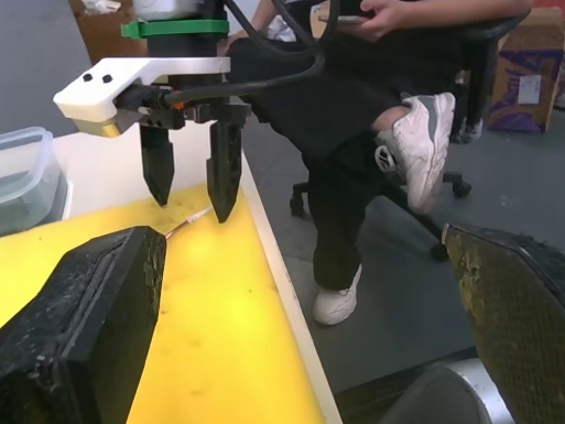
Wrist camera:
<question>Which is further off, the point at column 208, row 381 or the point at column 98, row 221? Reply in plain English.</question>
<answer>For the point at column 208, row 381 versus the point at column 98, row 221, the deeper object is the point at column 98, row 221.</answer>
<question>Of the point at column 31, row 315 and the point at column 278, row 263, which sits deeper in the scene? Reply in plain English.</question>
<answer>Looking at the point at column 31, row 315 and the point at column 278, row 263, the one further back is the point at column 278, row 263.</answer>
<question>What's farther from the viewpoint: the point at column 229, row 169 or the point at column 143, row 280? Reply in plain English.</question>
<answer>When the point at column 229, row 169 and the point at column 143, row 280 are compared by camera distance, the farther is the point at column 229, row 169.</answer>
<question>Say the depth of the point at column 451, row 30. No need to be exact. Reply in plain English.</question>
<answer>The distance from the camera to the point at column 451, row 30 is 91cm.</answer>
